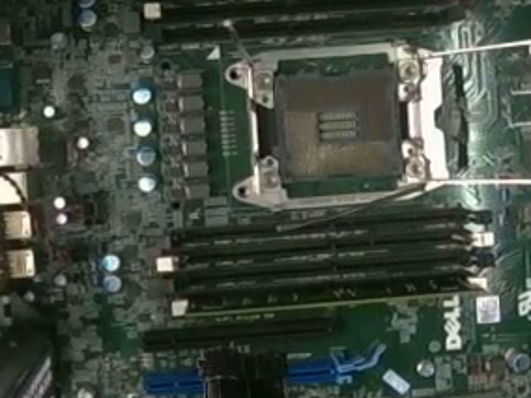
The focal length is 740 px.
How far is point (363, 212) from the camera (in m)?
0.354
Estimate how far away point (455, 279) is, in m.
0.350
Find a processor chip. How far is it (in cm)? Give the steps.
Pixel: (339, 120)
Edge pixels: (278, 128), (399, 121)
Size in the image = √((399 - 278)² + (128 - 121)²) = 121 px
Physical size ≈ 5.8 cm
Distance = focal length · physical size / size in the image = 740 · 5.8 / 121 = 35.5 cm
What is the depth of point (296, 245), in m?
0.352
